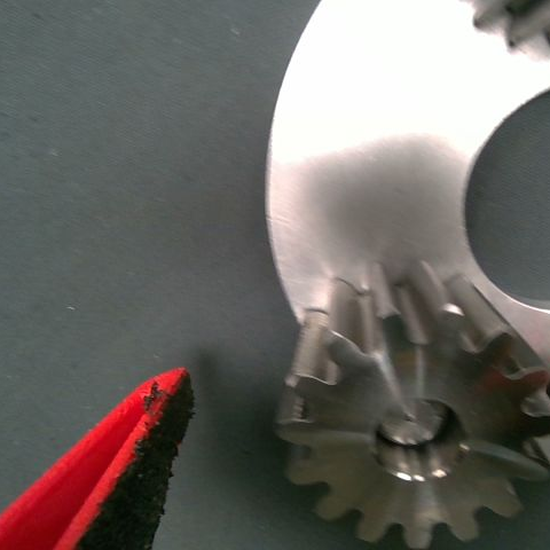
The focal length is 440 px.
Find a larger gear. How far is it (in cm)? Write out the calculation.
Location: (415, 400)
Edge pixels: (288, 376), (538, 435)
Size in the image = √((538 - 288)² + (435 - 376)²) = 257 px
Actual size ≈ 4.5 cm
Depth = focal length × actual size / size in the image = 440 × 4.5 / 257 = 7.7 cm
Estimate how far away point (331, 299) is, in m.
0.093
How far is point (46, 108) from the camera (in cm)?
9.9
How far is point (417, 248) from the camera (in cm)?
9.9
